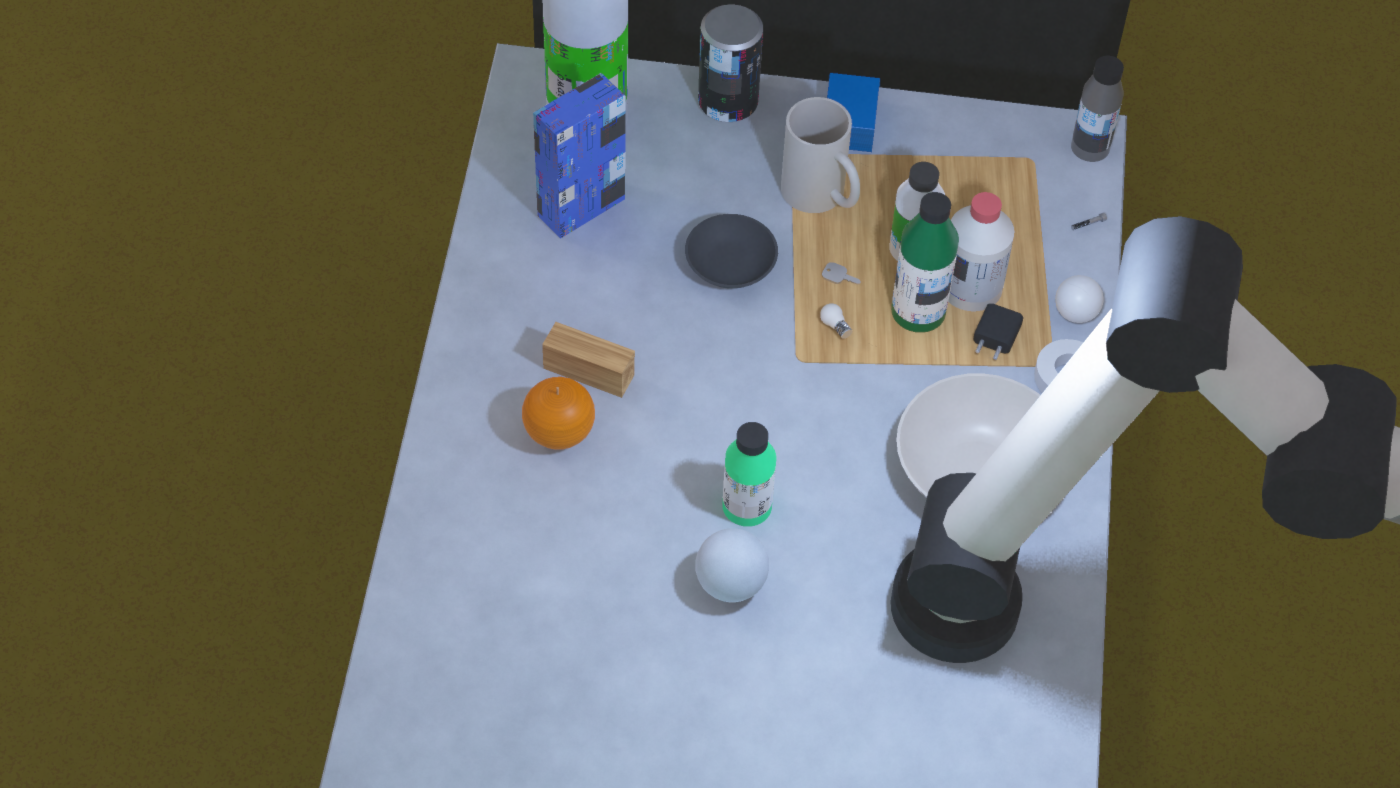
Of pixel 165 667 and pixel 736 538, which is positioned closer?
pixel 736 538

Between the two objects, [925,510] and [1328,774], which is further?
[1328,774]

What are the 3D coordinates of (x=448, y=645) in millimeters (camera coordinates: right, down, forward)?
(-236, 236, 2359)

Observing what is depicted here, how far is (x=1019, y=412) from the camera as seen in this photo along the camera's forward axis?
2494mm

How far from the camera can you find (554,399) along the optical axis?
2442 mm

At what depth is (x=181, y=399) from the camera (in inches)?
129.79

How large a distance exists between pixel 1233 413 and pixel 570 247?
0.899m

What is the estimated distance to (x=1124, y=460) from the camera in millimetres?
3281

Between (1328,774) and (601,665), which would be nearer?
(601,665)

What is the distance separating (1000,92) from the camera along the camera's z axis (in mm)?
3137

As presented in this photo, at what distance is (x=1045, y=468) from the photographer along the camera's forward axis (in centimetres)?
211.3

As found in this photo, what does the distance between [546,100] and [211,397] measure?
82.6 centimetres

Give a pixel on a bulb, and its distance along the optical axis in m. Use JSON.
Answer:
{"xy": [835, 319], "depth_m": 2.562}

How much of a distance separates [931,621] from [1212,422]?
108.9cm

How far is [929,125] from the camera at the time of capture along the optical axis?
2742mm

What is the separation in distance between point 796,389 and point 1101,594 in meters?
0.370

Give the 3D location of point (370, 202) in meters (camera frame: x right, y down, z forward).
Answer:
(-0.457, -0.266, 3.494)

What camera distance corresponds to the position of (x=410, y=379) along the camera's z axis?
3325 mm
